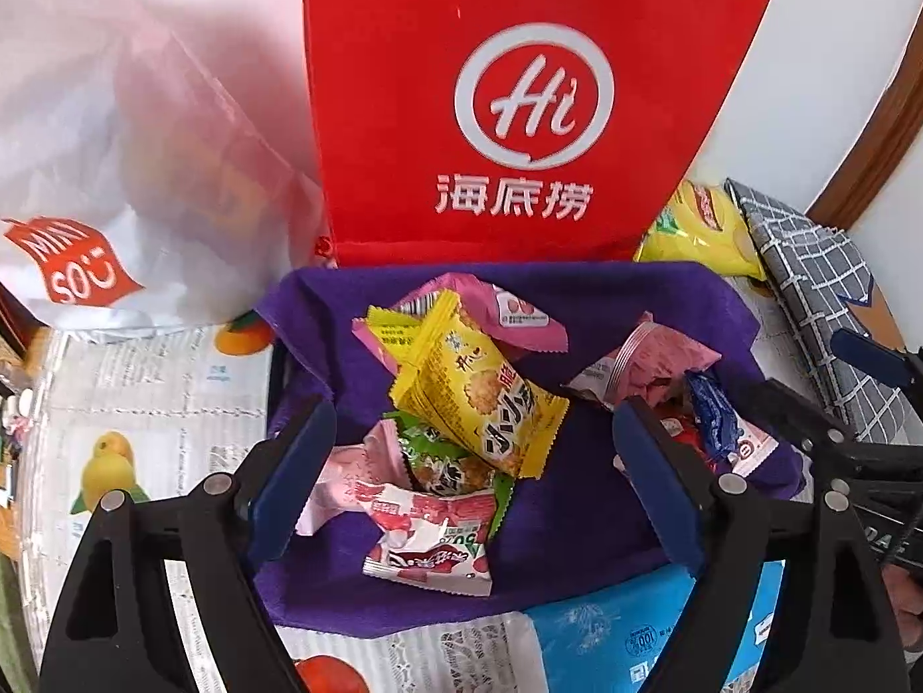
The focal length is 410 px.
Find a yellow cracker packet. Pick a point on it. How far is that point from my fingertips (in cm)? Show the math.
Where the fingertips would meet: pixel (473, 398), depth ~ 13.1 cm
Yellow cracker packet: pixel (457, 382), depth ~ 17.2 cm
Ahead = object depth - fingertip depth = 17.2 - 13.1 = 4.1 cm
Right of the fingertips ~ -0.7 cm
Down from the fingertips ~ 0.4 cm
Total distance = sqrt(ahead**2 + right**2 + down**2) = sqrt(4.1**2 + (-0.7)**2 + 0.4**2) = 4.2 cm
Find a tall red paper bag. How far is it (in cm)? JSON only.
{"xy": [523, 49], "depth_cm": 16.6}
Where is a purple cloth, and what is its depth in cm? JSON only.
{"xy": [575, 532], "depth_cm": 20.3}
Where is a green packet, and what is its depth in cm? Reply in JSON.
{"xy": [442, 466], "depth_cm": 18.3}
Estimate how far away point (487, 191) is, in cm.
23.4
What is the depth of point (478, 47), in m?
0.163
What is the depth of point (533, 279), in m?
0.285
